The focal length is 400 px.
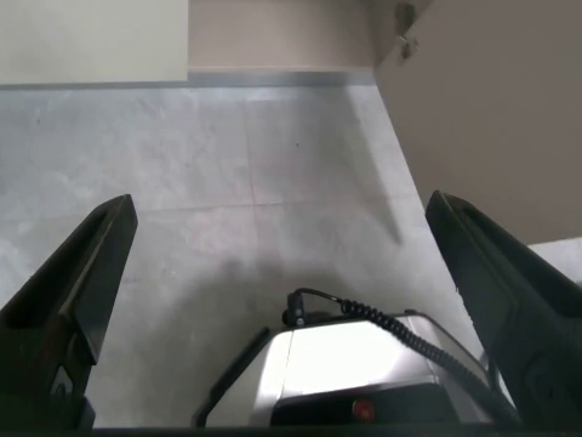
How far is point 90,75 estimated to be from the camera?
65.7cm

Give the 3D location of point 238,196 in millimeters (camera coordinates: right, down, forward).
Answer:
(-111, -47, 817)

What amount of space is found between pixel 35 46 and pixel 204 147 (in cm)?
34.5

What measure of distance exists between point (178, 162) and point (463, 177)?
52.8cm

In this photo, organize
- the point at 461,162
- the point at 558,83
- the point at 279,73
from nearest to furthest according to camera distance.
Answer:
the point at 558,83 → the point at 461,162 → the point at 279,73

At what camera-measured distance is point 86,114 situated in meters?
0.765

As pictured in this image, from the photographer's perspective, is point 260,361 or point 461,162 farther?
point 461,162

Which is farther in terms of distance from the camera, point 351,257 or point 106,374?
point 351,257

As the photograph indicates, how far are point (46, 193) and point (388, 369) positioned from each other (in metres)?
0.673

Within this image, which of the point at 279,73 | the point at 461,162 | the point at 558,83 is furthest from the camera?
the point at 279,73

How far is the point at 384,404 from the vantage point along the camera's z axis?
1.855 feet

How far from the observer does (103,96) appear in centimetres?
78.3

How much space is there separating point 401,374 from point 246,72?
57.7 cm

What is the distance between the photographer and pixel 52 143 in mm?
734

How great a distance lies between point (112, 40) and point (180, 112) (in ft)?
0.805

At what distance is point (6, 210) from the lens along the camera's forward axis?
0.687 m

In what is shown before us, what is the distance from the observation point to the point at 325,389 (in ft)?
1.800

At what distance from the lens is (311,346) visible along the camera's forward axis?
549mm

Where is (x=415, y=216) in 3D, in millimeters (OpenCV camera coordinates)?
(276, -4, 918)

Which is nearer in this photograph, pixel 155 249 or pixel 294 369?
pixel 294 369

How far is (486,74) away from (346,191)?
0.368 m

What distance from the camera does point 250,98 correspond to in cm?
87.6

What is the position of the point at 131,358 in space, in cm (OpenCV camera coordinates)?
(-29.2, 25.6, 69.7)
